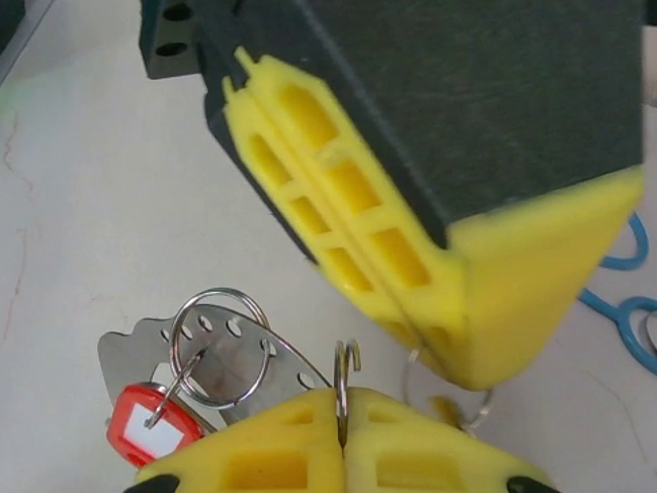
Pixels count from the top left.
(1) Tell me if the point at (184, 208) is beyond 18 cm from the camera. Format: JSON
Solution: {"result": true}
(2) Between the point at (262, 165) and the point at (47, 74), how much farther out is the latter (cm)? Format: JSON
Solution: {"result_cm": 25.3}
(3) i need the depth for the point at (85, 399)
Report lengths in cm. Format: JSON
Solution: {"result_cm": 23.5}
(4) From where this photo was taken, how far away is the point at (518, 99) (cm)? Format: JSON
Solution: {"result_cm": 6.5}
